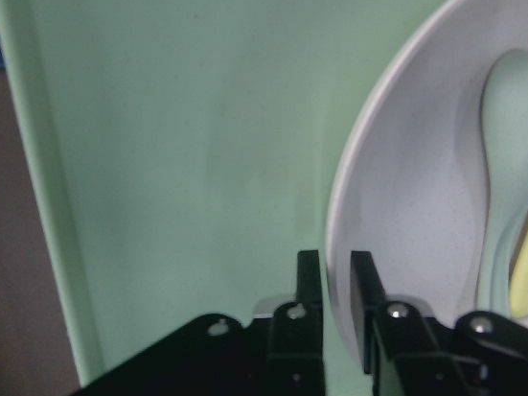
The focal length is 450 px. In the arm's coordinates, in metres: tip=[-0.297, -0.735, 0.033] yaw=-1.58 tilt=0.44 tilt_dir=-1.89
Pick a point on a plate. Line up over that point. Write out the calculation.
Plate: at (410, 191)
Spot straight below the gripper: (331, 273)
Gap right in the picture ~ 0.045 m
Gap up in the picture ~ 0.018 m
Picture right, in the arm's axes = (cos(yaw), sin(yaw)) = (cos(-1.58), sin(-1.58)) = (-0.009, -1.000)
Picture up, in the arm's axes = (-sin(yaw), cos(yaw)) = (1.000, -0.009)
Move = gap right * picture right + gap up * picture up = 0.045 * (-0.009, -1.000) + 0.018 * (1.000, -0.009) = (0.018, -0.045) m
Goal = tip + move = (-0.297, -0.735) + (0.018, -0.045) = (-0.279, -0.780) m
Length of the move = sqrt(0.018**2 + (-0.045)**2) = 0.048 m
Lined up before moving (within 0.02 m)? 0.048 >= 0.02, so no
